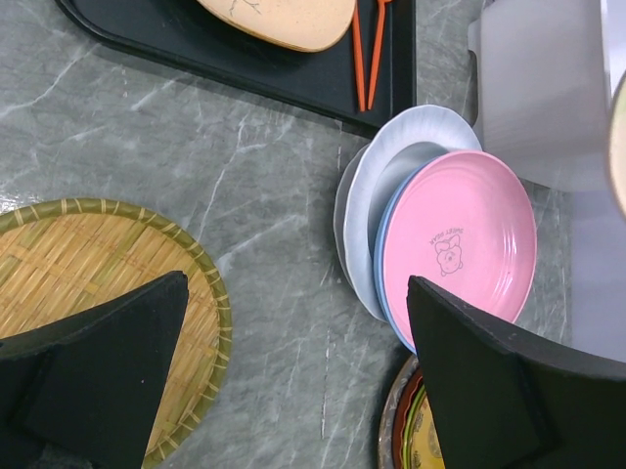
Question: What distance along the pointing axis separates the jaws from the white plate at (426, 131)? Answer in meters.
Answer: 0.212 meters ahead.

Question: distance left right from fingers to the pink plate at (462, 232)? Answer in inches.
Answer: 6.1 inches right, approximately.

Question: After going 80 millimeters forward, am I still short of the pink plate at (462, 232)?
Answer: Yes.

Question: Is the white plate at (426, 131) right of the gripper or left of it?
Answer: Right.

